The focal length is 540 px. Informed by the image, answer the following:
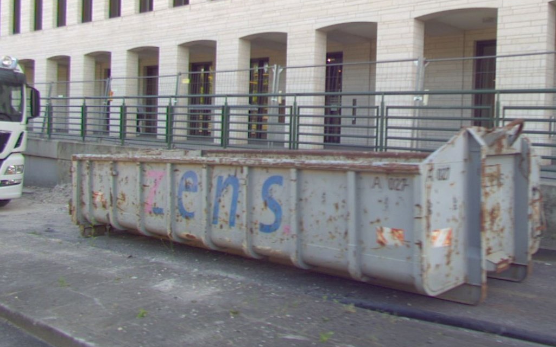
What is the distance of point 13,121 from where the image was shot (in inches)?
507

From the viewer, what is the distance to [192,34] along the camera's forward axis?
20.8 m

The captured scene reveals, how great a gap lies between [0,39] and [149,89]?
1018 cm

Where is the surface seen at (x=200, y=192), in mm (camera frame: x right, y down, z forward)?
(-857, 202, 6449)

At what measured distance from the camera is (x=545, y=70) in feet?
37.2

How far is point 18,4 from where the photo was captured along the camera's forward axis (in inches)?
1258

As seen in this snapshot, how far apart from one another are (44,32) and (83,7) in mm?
3427

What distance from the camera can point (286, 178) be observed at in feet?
17.8

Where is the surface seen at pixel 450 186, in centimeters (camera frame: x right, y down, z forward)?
(143, 11, 435)

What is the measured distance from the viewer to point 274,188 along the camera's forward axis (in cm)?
555

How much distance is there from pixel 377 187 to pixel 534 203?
1.79m

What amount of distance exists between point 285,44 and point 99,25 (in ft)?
32.4

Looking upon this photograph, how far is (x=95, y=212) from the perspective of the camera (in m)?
8.53

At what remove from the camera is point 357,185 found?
4.65 metres

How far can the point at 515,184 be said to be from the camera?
16.8ft

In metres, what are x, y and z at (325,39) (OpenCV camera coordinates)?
(1.51, -4.12, 16.77)

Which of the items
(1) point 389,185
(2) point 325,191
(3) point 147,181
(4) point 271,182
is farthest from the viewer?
(3) point 147,181

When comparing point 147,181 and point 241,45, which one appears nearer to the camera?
point 147,181

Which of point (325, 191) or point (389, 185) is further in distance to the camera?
point (325, 191)

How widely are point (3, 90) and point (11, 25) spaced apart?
20632mm

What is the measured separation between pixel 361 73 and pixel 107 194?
12.3m

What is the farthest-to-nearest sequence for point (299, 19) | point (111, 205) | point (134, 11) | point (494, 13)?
point (134, 11), point (299, 19), point (494, 13), point (111, 205)

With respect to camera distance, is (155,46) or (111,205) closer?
(111,205)
